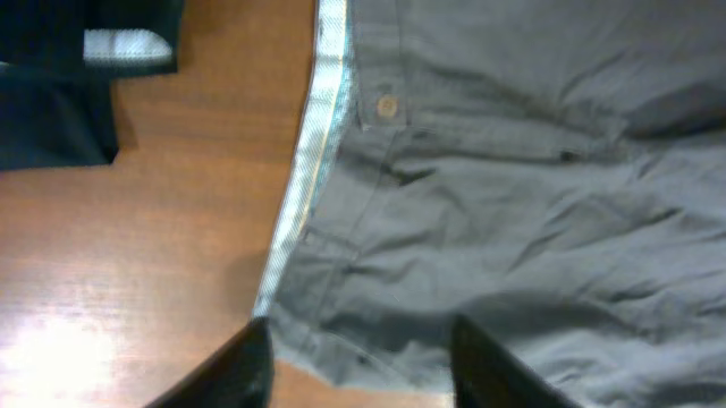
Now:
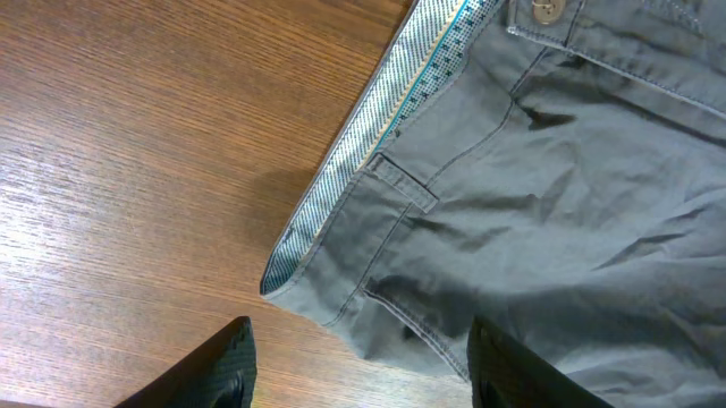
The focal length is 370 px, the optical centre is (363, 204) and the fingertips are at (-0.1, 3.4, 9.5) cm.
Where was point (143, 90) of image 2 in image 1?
[142, 223]
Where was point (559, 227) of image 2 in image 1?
[456, 248]
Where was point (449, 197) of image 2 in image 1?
[367, 246]
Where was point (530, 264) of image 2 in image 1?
[449, 282]
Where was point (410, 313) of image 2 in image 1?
[354, 340]
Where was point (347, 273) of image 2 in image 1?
[301, 318]
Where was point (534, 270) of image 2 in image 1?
[455, 286]
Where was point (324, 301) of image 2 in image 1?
[287, 342]
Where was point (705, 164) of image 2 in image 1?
[552, 176]
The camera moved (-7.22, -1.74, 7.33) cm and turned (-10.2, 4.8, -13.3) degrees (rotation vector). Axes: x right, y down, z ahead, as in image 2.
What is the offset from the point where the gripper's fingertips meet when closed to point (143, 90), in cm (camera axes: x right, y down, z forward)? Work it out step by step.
Same point in image 1: (142, 223)
Lens distortion: small
Corrected for the turn = (142, 223) rotated by (10.2, -4.8, 13.3) degrees = (102, 97)
Shift in x = 102 - 143 = -41 px
Pixels from centre = 102 - 363 = -261 px
Depth = (focal length * move right - pixels from centre * move ahead) / shift = (370 * (-7.22) - (-261) * 7.33) / (-41) = (-2671.4 - (-1913.13)) / (-41) = -758.27 / (-41) = 18.5 cm
Right of the camera ~ -11.2 cm
Down from the camera ~ -5.8 cm
From the fingertips = (right, down, depth) - fingertips = (-11.2, -5.8, 18.5) - (-0.1, 3.4, 9.5) = (-11.1, -9.2, 9.0) cm
Between the fingers? no
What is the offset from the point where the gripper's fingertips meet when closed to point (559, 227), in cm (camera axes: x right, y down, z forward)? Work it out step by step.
Same point in image 1: (456, 248)
Lens distortion: small
Corrected for the turn = (456, 248) rotated by (10.2, -4.8, 13.3) degrees = (418, 198)
Shift in x = 418 - 559 = -141 px
Pixels from centre = 418 - 363 = 55 px
Depth = (focal length * move right - pixels from centre * move ahead) / shift = (370 * (-7.22) - 55 * 7.33) / (-141) = (-2671.4 - 403.15) / (-141) = -3074.55 / (-141) = 21.8 cm
Right of the camera ~ 11.7 cm
Down from the camera ~ 1.3 cm
From the fingertips = (right, down, depth) - fingertips = (11.7, 1.3, 21.8) - (-0.1, 3.4, 9.5) = (11.8, -2.1, 12.3) cm
Between the fingers? no
